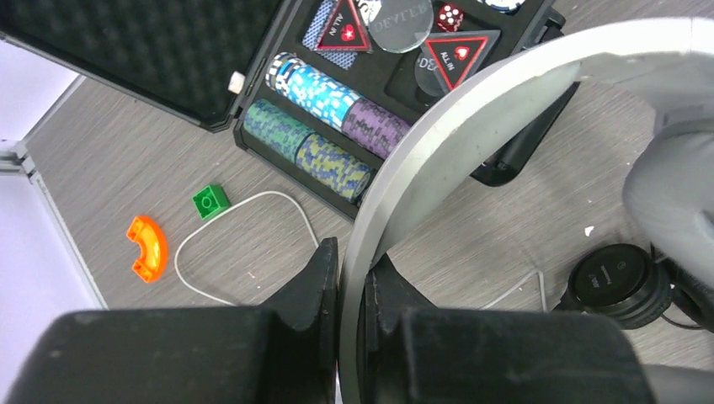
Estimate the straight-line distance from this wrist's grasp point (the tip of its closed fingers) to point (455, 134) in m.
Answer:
0.07

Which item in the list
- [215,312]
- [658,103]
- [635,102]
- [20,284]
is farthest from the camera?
[20,284]

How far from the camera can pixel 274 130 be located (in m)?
0.35

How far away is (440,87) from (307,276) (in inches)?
10.70

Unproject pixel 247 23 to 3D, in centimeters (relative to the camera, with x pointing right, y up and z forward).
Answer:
(-11.0, 18.1, 36.2)

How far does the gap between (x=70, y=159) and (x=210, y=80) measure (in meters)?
0.32

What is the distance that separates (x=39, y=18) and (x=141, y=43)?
0.07m

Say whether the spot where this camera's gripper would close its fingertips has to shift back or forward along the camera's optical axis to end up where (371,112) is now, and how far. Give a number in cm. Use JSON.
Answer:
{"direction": "forward", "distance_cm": 17.3}

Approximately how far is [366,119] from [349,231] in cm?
13.5

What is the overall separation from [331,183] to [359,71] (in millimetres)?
108

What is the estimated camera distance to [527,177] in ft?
1.14

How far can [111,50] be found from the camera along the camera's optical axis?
33.3 centimetres

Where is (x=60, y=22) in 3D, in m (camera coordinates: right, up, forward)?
(-0.255, 0.157, 0.310)

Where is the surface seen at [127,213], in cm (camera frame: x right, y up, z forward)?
(-32.1, -1.3, 50.6)

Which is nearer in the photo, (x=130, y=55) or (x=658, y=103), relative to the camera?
(x=658, y=103)

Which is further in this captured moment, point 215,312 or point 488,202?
point 488,202

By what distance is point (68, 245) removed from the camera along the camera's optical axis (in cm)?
59.7

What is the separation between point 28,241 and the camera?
570mm

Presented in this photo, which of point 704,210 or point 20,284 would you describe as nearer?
point 704,210

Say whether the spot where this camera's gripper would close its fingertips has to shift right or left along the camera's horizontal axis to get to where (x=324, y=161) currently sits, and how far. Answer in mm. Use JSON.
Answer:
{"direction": "left", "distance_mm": 27}

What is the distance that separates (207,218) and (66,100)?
0.31 meters

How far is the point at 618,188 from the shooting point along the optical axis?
12.81 inches

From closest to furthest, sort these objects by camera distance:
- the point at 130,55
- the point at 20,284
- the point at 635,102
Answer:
the point at 635,102 < the point at 130,55 < the point at 20,284

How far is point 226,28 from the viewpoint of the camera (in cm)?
35.9

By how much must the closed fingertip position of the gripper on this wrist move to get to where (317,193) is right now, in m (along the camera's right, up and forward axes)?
(-0.037, 0.029, 0.211)

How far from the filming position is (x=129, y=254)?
0.51m

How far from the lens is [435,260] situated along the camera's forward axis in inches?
14.95
